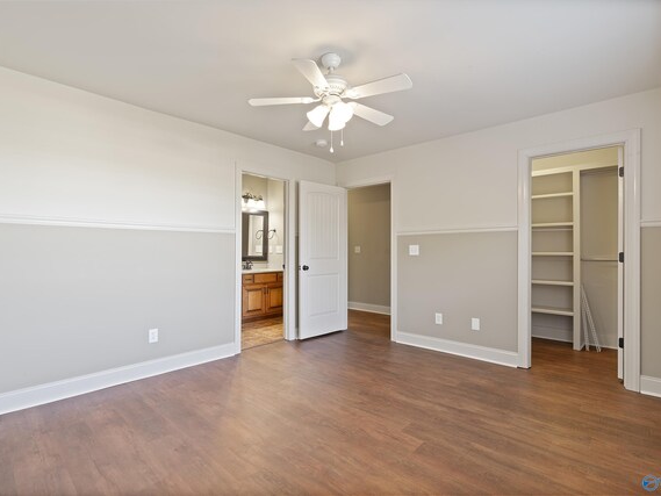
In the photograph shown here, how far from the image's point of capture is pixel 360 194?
664 cm

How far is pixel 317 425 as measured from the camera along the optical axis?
227 centimetres

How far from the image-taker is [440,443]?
2.07 m

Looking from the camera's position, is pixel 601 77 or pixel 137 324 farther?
pixel 137 324

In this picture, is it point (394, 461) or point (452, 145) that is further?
point (452, 145)

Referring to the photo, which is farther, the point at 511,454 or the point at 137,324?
the point at 137,324

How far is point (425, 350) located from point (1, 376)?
12.5 feet

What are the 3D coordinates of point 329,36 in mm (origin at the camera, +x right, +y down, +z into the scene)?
(-8, -1293, 2101)

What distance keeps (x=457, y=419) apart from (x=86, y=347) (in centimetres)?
291

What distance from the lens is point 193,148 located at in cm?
349

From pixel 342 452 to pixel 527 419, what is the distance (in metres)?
1.34

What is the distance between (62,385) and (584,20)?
169 inches

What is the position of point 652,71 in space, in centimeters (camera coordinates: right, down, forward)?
(234, -129, 252)

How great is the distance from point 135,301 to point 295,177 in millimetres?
2389

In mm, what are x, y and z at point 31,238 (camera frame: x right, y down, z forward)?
(-2231, -71, 2559)

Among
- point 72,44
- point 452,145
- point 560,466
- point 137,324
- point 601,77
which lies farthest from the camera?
point 452,145

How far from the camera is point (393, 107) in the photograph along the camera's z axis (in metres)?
3.11

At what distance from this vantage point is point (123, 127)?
3.03 m

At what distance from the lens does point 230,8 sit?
6.17 ft

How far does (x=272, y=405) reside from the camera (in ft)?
8.36

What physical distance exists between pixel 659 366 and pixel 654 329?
0.95ft

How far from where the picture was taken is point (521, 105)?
3.09 metres

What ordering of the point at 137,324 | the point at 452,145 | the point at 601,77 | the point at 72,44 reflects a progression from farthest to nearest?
the point at 452,145
the point at 137,324
the point at 601,77
the point at 72,44
